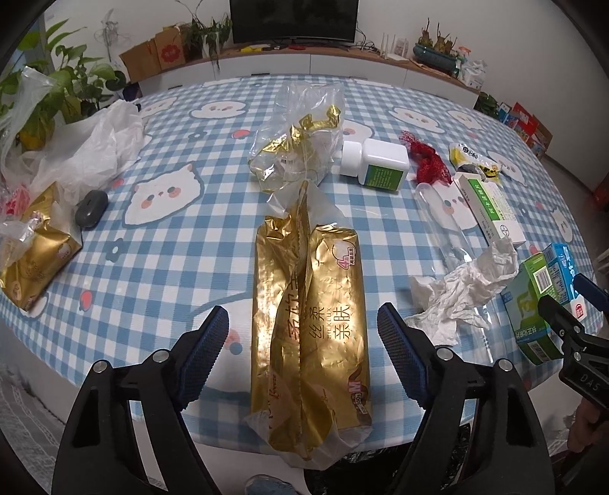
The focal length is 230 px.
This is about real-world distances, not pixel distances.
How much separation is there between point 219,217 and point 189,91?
404 mm

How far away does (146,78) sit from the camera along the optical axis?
3.007 ft

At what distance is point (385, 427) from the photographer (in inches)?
4.89

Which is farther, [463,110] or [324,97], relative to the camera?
[463,110]

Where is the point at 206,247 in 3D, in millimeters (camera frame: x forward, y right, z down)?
(193, -84, -2)

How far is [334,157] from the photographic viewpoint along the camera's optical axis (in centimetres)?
25.6

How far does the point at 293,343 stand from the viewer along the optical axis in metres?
0.087

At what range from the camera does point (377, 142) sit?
0.690 feet

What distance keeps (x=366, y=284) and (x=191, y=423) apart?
175mm

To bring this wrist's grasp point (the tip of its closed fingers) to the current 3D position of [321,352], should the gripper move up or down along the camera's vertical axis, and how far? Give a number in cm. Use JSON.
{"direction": "down", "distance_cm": 3.2}

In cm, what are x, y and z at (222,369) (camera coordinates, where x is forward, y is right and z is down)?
(14.5, -5.7, 8.5)

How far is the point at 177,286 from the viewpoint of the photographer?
0.573 feet

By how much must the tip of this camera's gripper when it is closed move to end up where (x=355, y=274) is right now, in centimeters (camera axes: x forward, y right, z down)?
(4.3, 4.0, -1.7)

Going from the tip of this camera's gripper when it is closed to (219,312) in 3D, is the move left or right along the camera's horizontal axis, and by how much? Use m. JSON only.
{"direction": "left", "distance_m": 0.038}

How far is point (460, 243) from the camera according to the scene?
202 millimetres

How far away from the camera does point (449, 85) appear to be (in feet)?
3.191

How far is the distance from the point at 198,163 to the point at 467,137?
454 mm

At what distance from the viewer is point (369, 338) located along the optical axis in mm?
159

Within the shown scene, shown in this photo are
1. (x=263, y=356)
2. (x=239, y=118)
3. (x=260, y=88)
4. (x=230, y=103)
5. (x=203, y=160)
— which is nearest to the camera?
(x=263, y=356)

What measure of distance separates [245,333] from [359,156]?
0.604ft

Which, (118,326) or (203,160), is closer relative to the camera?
(118,326)

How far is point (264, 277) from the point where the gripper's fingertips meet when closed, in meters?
0.047

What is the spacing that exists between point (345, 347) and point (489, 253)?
12.7 cm

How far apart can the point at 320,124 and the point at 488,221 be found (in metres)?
0.206

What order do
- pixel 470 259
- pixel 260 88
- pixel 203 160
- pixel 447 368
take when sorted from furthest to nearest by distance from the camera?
pixel 260 88 → pixel 203 160 → pixel 470 259 → pixel 447 368

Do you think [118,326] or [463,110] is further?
[463,110]

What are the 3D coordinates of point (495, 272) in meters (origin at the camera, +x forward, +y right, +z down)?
(0.122, 0.134, 0.016)
